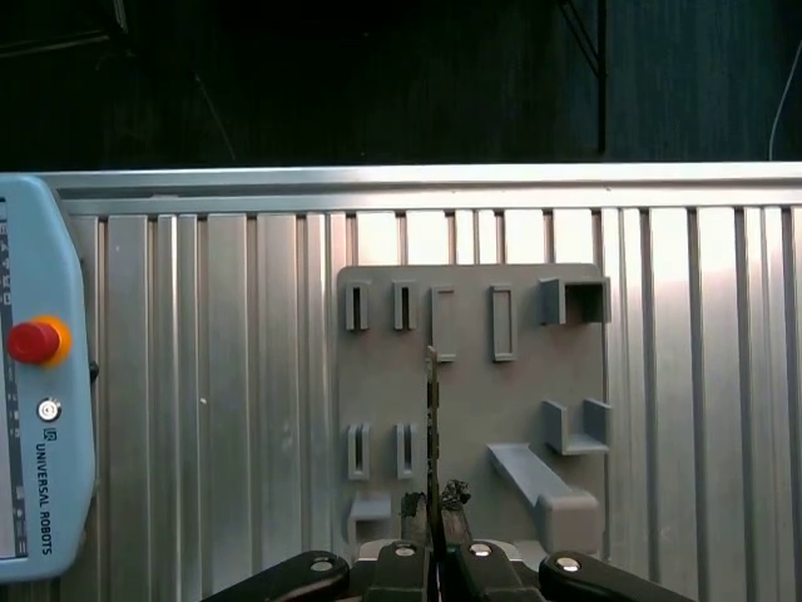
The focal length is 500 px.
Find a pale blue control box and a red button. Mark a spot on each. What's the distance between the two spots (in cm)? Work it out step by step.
Pale blue control box: pixel (50, 251), depth ≈ 35.2 cm
Red button: pixel (33, 340), depth ≈ 33.4 cm
Gap in the image plane ≈ 6.3 cm
Depth gap = 35.2 − 33.4 = 1.8 cm
Distance = √(gap in the image plane² + depth gap²) = √(6.3² + 1.8²) = 6.6 cm
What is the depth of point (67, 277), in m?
0.353
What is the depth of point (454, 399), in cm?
38.7
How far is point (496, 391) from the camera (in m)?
0.388
